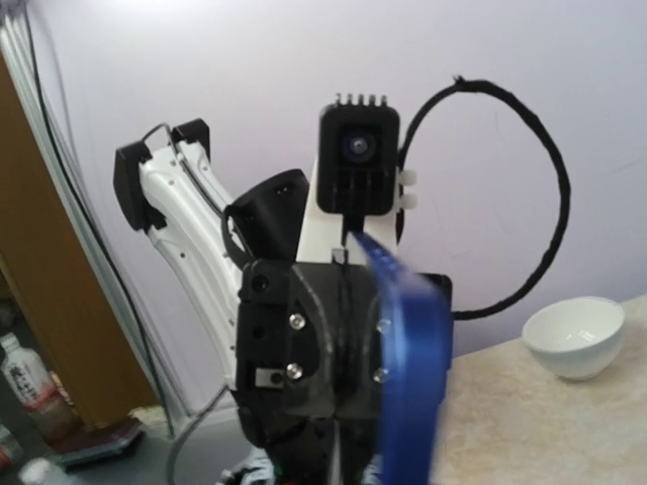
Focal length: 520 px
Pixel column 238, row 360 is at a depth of 9.3 inches.
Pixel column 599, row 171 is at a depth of 26.3 inches.
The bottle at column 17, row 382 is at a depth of 32.9 inches.
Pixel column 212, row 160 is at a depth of 28.5 inches.
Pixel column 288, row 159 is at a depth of 28.0 inches.
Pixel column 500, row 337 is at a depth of 29.6 inches.
